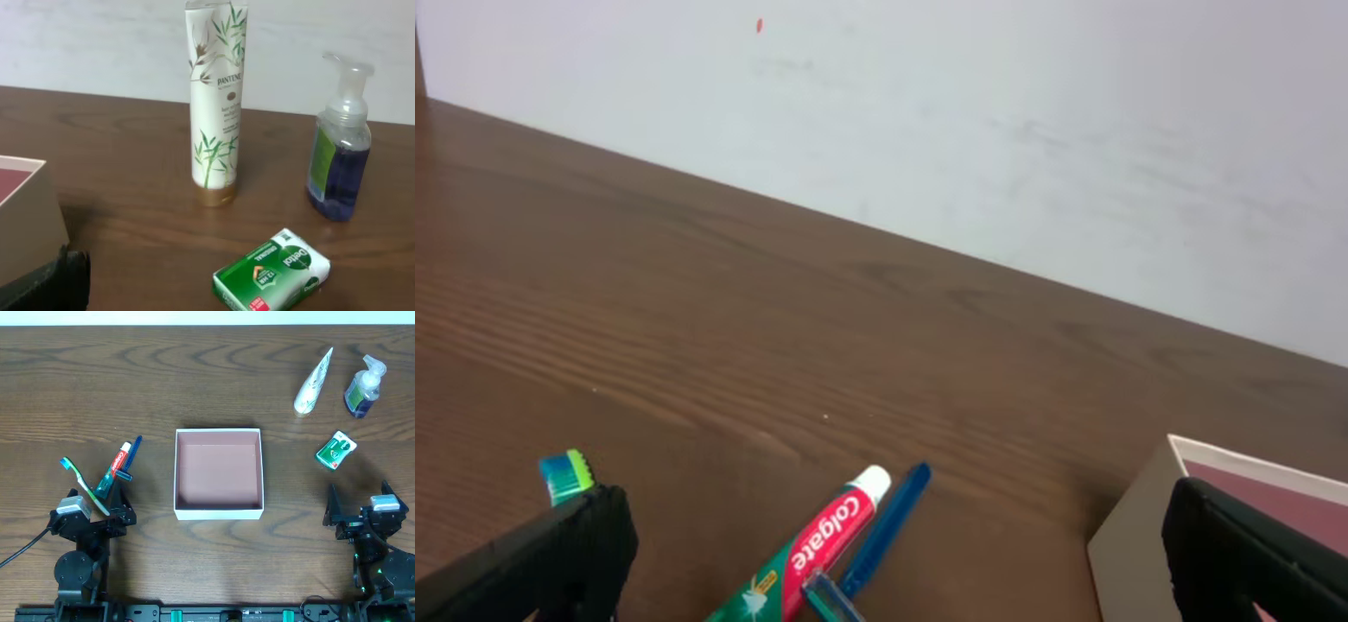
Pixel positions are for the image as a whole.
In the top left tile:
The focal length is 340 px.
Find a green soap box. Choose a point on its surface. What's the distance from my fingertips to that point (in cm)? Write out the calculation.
Where the fingertips would meet: at (254, 281), depth ≈ 9.5 cm
Green soap box: at (271, 278), depth ≈ 26.5 cm
Ahead = object depth - fingertip depth = 26.5 - 9.5 = 17.0 cm
Right of the fingertips ≈ 1.3 cm
Down from the fingertips ≈ 6.0 cm
Total distance = sqrt(ahead^2 + right^2 + down^2) = sqrt(17.0^2 + 1.3^2 + 6.0^2) = 18.1 cm
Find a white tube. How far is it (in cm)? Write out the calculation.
Position in the image: (215, 95)
Edge pixels: (190, 102), (241, 102)
Span in the image = 241 - 190 = 51 px
Actual span ≈ 5.1 cm
Distance = focal length * actual span / span in the image = 340 * 5.1 / 51 = 34.0 cm
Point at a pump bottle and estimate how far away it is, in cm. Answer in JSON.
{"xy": [339, 158], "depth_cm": 33.5}
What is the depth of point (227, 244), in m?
0.332
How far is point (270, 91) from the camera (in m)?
0.603
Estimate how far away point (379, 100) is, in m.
0.598
